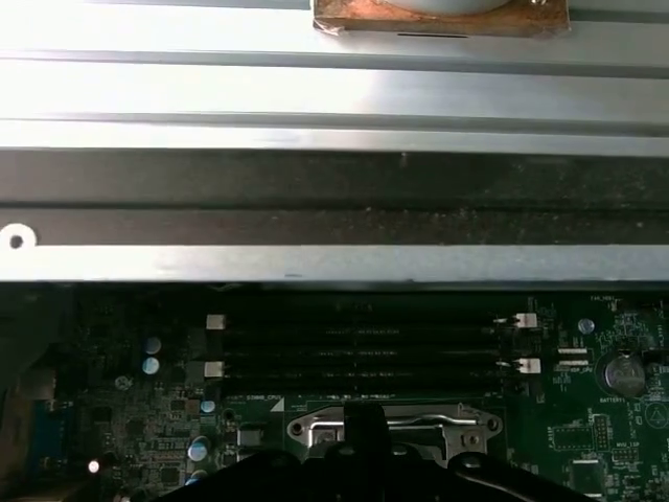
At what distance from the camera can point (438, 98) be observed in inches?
9.81

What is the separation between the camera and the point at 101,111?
0.780 feet

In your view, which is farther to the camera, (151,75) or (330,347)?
(151,75)

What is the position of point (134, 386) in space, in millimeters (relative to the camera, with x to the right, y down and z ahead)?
(-95, 62, 194)

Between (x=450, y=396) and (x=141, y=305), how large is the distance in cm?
15.6

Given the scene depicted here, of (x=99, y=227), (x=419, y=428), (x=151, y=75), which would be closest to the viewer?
(x=99, y=227)

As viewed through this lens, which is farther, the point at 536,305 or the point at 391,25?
the point at 391,25

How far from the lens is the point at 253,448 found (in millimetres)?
187

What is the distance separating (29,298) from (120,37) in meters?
0.184

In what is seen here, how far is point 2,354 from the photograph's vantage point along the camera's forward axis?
13.0cm

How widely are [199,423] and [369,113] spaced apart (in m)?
0.191

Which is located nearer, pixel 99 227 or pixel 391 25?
pixel 99 227

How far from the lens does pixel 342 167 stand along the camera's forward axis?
58mm

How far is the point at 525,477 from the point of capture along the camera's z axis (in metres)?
0.096

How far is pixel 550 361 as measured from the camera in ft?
0.676

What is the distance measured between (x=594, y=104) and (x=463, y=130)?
3.39 inches

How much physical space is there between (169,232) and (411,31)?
250 mm

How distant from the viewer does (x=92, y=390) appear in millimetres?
192

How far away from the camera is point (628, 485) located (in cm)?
19.8

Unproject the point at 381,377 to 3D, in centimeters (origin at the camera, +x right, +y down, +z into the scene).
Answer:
(2.2, 5.8, 19.8)

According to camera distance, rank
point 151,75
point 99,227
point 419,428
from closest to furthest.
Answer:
point 99,227 → point 419,428 → point 151,75

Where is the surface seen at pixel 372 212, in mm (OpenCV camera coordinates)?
(5, -6, 58)

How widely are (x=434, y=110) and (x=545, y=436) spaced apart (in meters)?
0.187
